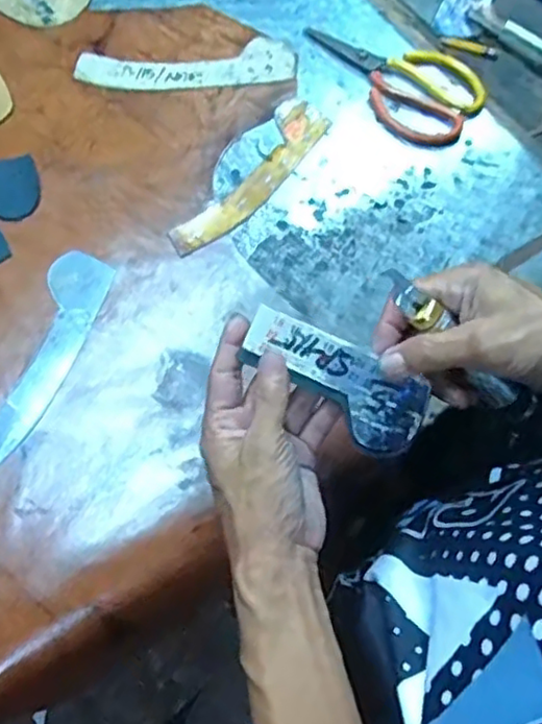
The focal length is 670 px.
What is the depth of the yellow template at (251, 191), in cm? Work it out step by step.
Opposite edges: (311, 107), (180, 256)
Actual size ≈ 17.8 cm
Apparent size = sqrt((311 - 180)^2 + (256 - 107)^2) = 198 px
Distance = focal length * actual size / apparent size = 670 * 17.8 / 198 = 60.2 cm
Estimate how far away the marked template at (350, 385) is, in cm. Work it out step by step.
Opposite edges: (243, 339), (420, 427)
Actual size ≈ 12.3 cm
Apparent size = sqrt((420 - 243)^2 + (427 - 339)^2) = 198 px
Distance = focal length * actual size / apparent size = 670 * 12.3 / 198 = 41.6 cm
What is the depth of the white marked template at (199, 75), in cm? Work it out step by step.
Opposite edges: (76, 77), (296, 56)
Actual size ≈ 21.2 cm
Apparent size = sqrt((296 - 76)^2 + (77 - 56)^2) = 221 px
Distance = focal length * actual size / apparent size = 670 * 21.2 / 221 = 64.3 cm
